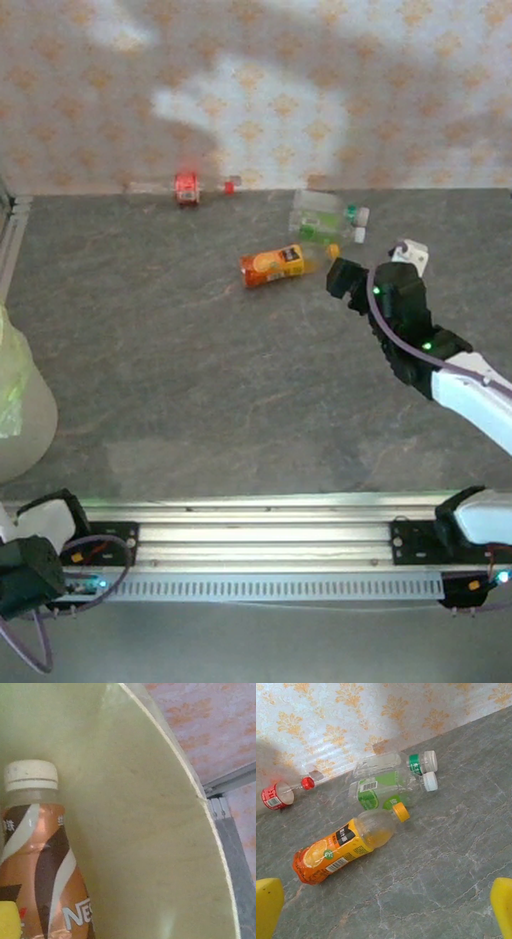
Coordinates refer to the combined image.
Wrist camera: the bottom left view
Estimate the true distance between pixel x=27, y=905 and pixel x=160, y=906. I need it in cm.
Approximately 7.4 cm
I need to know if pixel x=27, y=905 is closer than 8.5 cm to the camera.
No
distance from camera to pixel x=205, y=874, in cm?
Approximately 14.7 cm
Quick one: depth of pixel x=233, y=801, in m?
Approximately 0.652 m
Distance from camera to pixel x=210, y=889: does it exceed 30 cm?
No
